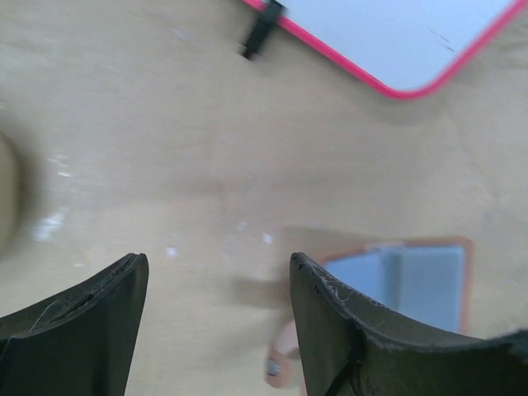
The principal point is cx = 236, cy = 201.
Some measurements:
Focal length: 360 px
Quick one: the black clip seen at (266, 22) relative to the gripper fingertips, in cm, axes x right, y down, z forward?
(2.6, -13.5, 6.9)

